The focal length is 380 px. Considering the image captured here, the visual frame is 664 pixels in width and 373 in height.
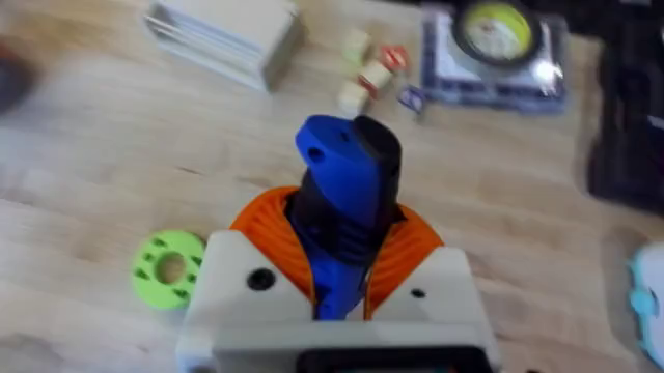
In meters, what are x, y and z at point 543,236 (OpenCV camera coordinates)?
(0.248, 0.067, 0.456)

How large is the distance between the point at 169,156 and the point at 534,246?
468 millimetres

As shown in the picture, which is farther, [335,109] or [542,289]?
[335,109]

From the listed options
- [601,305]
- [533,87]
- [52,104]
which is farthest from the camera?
[52,104]

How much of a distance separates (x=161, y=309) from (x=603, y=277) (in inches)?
20.14

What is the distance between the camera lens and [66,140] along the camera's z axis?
50.4 centimetres

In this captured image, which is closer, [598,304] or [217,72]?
[598,304]

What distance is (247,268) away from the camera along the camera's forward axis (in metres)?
0.143

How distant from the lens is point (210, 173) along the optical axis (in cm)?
48.7

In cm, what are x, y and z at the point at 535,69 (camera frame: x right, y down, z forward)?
(25.4, -14.2, 48.4)

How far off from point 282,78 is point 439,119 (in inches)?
8.71

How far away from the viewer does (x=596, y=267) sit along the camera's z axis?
1.454 feet

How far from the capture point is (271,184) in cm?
48.0

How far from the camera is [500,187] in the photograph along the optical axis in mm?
476

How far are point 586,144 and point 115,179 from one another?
1.996ft

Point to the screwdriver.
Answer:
[342, 197]

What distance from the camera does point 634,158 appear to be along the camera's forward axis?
41.8 cm

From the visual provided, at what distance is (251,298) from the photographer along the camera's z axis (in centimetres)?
13.1
